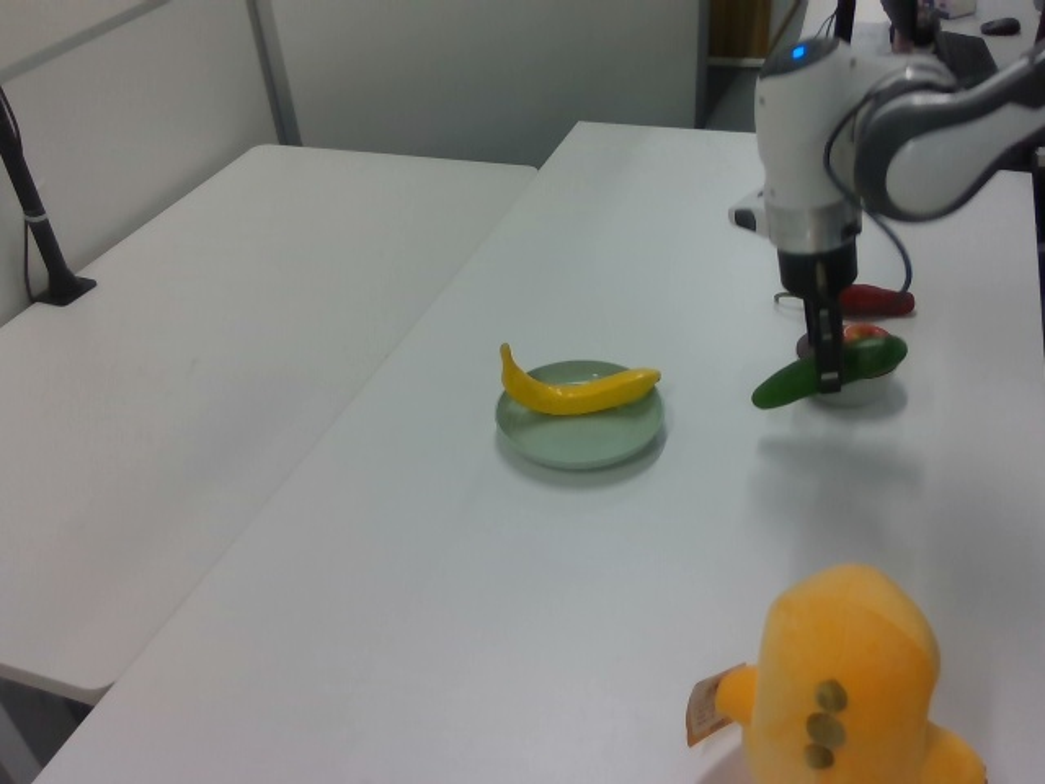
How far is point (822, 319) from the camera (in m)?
0.985
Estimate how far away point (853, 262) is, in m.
0.969
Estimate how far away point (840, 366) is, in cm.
100.3
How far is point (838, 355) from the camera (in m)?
0.989
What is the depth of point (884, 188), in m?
0.810
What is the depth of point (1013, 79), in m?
0.761
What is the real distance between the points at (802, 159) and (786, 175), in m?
0.025
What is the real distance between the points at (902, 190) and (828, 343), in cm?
20.9
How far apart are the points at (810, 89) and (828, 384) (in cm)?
32.2
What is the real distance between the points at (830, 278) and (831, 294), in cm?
1.9
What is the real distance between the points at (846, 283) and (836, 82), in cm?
20.3
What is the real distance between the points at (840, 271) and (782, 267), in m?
0.056
